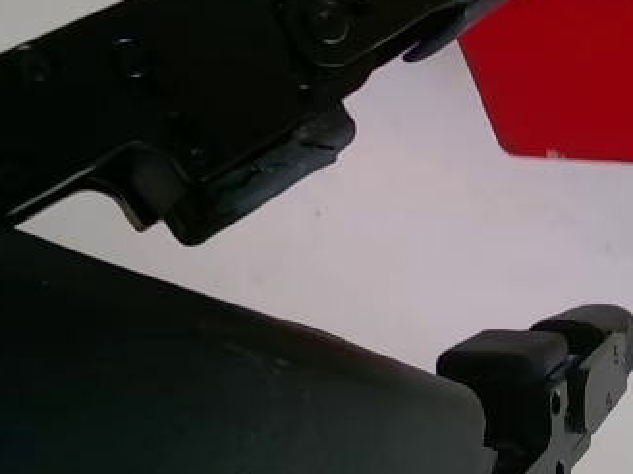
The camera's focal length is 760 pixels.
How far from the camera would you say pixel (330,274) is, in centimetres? 38.2
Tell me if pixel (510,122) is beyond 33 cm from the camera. no
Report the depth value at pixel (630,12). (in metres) 0.125
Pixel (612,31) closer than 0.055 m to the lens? no
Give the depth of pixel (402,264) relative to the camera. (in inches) 13.5
